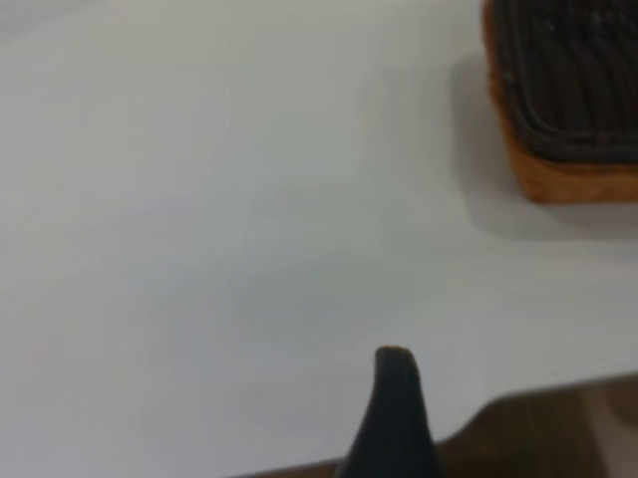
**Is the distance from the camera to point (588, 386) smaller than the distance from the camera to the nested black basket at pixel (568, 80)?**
Yes

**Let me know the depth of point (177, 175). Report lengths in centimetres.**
Approx. 55.5 centimetres

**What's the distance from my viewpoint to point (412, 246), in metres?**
Approx. 0.518 metres

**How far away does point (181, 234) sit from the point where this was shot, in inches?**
Approx. 20.8 inches

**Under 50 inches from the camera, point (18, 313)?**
Yes

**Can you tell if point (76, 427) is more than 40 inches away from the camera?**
No

